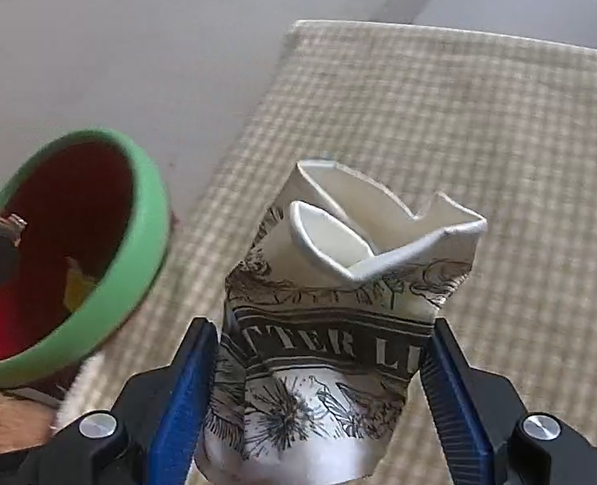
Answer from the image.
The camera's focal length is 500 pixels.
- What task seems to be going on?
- The gripper seems to be picking up a crumpled paper cup, perhaps to drop it in the green-rimmed bin.
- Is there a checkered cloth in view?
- Yes, a checkered cloth covers much of the surface.
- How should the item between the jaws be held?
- Gently but securely, as it's thin and bends easily.
- camera to the crushed paper cup at 341,337 distance pls
(Unit: cm)
- It's roughly 11.0 cm from the lens.
